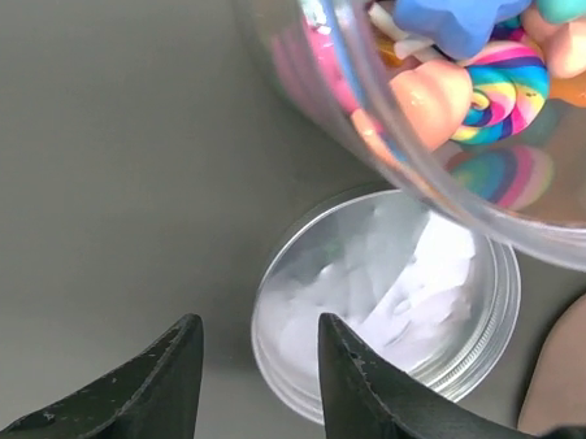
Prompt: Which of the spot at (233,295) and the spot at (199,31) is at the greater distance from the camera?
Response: The spot at (233,295)

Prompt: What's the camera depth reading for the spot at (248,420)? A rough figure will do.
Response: 18 centimeters

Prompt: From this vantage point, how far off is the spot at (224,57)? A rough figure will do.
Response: 14 centimeters

